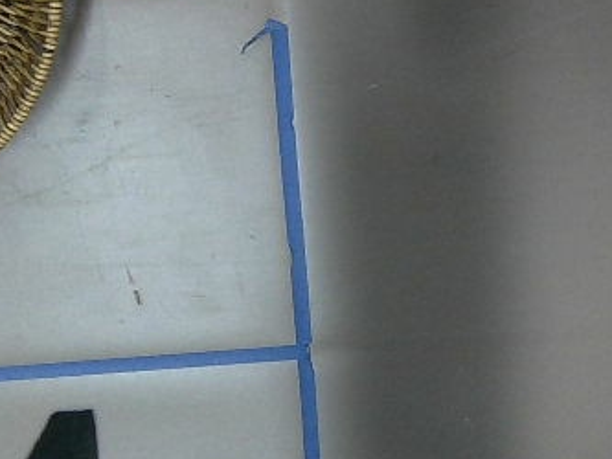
[request] Depth reading at the spot at column 254, row 67?
[reply] 0.489 m.
[request] How far does the spot at column 170, row 298 sit from the spot at column 166, row 164?
[reply] 0.086 m.
[request] Check whether the spot at column 392, row 22 lies at a greater depth than the spot at column 453, row 380.
[reply] No.
[request] Find the distance between the spot at column 392, row 22 and the spot at column 517, row 423.
[reply] 0.272 m.
[request] Pick the farther one: the spot at column 517, row 423 or the spot at column 438, row 59.
[reply] The spot at column 517, row 423.
[request] depth of the spot at column 166, row 164
[reply] 0.507 m.
